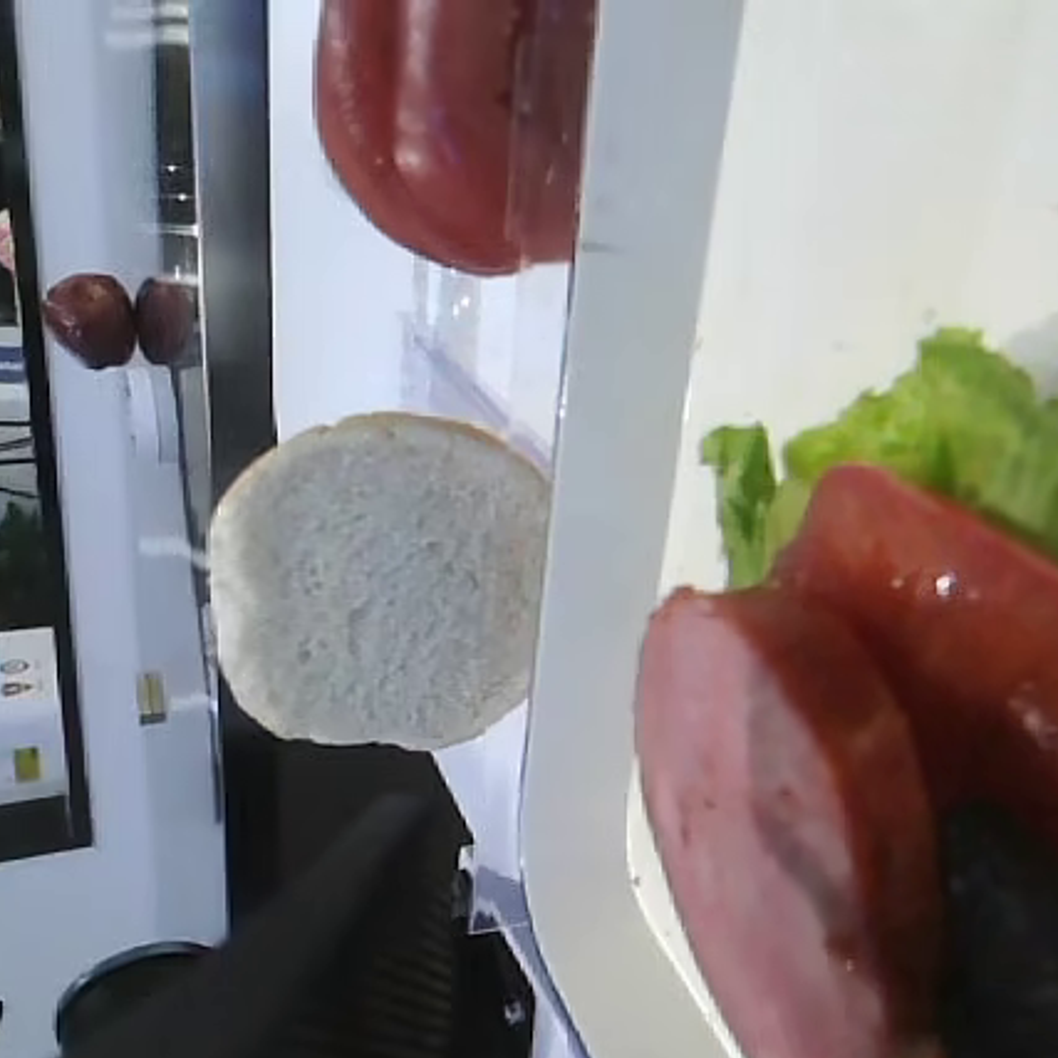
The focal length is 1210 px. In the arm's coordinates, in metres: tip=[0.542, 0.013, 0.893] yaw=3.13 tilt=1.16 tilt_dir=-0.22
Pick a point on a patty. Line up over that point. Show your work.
Patty: at (786, 856)
Going straight down, the gripper lands at: (778, 875)
Gap right in the picture ≈ 0.002 m
Gap up in the picture ≈ 0.002 m
Picture right, in the arm's axes = (cos(yaw), sin(yaw)) = (cos(3.13), sin(3.13)) = (-1.000, 0.012)
Picture up, in the arm's axes = (-sin(yaw), cos(yaw)) = (-0.012, -1.000)
Move = gap right × picture right + gap up × picture up = 0.002 × (-1.000, 0.012) + 0.002 × (-0.012, -1.000) = (-0.002, -0.002) m
New position = tip + move = (0.542, 0.013) + (-0.002, -0.002) = (0.540, 0.011) m
Distance to move = √((-0.002)² + (-0.002)²) = 0.003 m
Already lined up (within 0.02 m)? 0.003 < 0.02, so yes
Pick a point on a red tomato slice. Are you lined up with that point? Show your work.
Red tomato slice: at (1024, 670)
Going straight down, the gripper lands at: (778, 875)
Gap right in the picture ≈ 0.008 m
Gap up in the picture ≈ 0.021 m
Picture right, in the arm's axes = (cos(yaw), sin(yaw)) = (cos(3.13), sin(3.13)) = (-1.000, 0.012)
Picture up, in the arm's axes = (-sin(yaw), cos(yaw)) = (-0.012, -1.000)
Move = gap right × picture right + gap up × picture up = 0.008 × (-1.000, 0.012) + 0.021 × (-0.012, -1.000) = (-0.008, -0.021) m
New position = tip + move = (0.542, 0.013) + (-0.008, -0.021) = (0.534, -0.008) m
Distance to move = √((-0.008)² + (-0.021)²) = 0.022 m
Lined up (within 0.02 m)? 0.022 ≥ 0.02, so no
